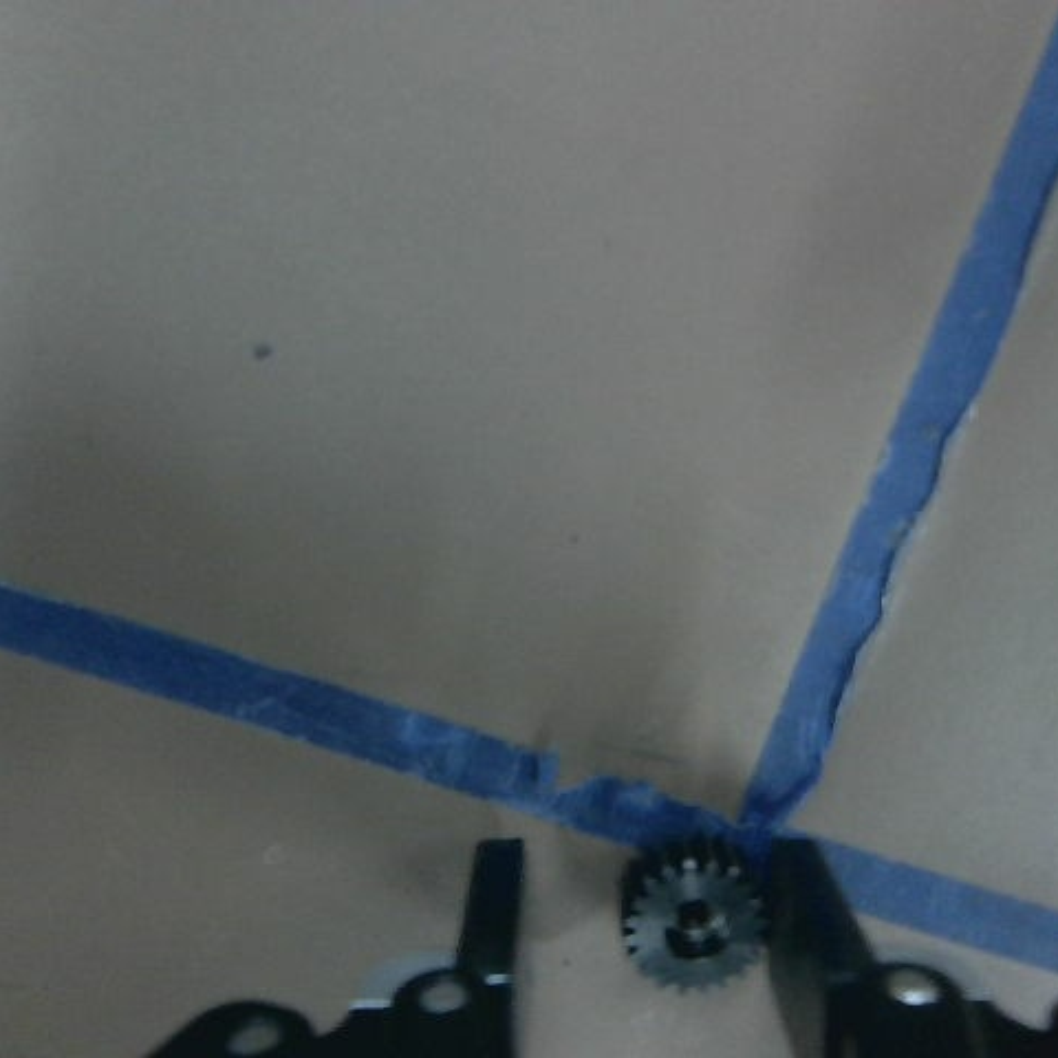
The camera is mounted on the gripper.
**Question:** How wide is the bearing gear at x=695, y=909, so I know how far to open the claw? Tell me briefly.
**Answer:** It's about 21 millimetres across.

